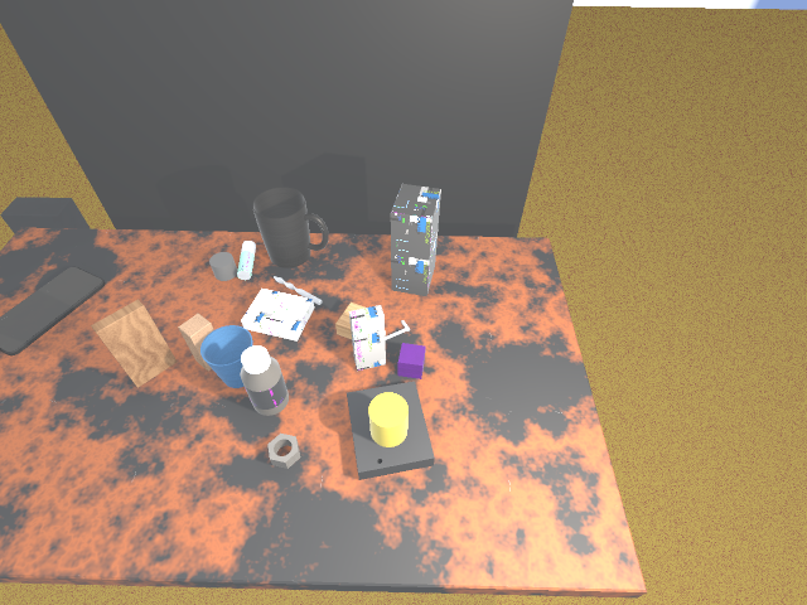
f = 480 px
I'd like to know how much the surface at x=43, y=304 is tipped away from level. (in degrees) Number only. 0
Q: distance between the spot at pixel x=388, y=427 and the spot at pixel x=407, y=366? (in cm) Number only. 11.7
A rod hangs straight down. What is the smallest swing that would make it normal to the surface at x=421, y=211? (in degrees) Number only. 2
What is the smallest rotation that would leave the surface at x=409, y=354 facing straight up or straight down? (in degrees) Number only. 0
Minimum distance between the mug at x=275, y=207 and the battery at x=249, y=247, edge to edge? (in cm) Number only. 2.1
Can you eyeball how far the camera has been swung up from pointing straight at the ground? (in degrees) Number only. 42
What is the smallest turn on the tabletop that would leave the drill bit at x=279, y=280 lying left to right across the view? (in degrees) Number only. 34
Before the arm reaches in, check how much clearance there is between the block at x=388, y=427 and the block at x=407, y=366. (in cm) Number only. 1.7
